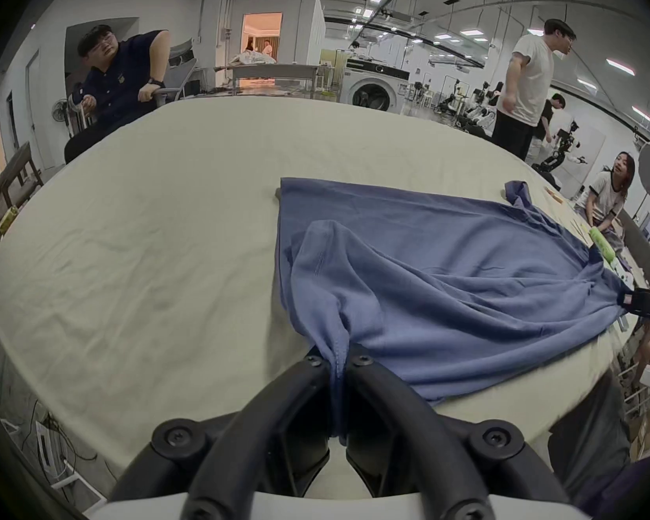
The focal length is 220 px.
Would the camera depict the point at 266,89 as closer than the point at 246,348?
No

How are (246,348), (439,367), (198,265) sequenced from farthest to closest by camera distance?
(198,265), (246,348), (439,367)

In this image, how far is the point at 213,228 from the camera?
224 mm

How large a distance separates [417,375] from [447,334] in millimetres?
37

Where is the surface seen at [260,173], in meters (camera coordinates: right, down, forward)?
(-0.099, -0.131, 0.314)

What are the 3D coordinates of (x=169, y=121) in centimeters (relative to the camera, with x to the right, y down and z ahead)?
(-51.0, -43.5, 51.1)

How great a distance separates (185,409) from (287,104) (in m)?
0.902

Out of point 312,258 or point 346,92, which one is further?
point 346,92

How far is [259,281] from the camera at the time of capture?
0.623 ft

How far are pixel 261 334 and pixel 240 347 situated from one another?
0.019 metres

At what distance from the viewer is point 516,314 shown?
14.9cm

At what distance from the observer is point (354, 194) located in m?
0.242

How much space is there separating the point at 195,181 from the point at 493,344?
408 mm

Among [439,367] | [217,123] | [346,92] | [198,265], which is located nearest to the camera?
[439,367]

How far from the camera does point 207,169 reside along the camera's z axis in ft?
1.013

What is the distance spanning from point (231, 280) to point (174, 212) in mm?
137

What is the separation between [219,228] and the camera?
0.743 ft

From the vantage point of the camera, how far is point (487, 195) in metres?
0.388

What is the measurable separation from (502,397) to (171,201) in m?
0.435

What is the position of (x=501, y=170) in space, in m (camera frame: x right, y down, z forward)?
(0.610, -0.304, 0.567)

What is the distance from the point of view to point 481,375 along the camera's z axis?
4.69 inches

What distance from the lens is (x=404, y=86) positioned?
1512mm

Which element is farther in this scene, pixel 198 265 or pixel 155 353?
pixel 198 265
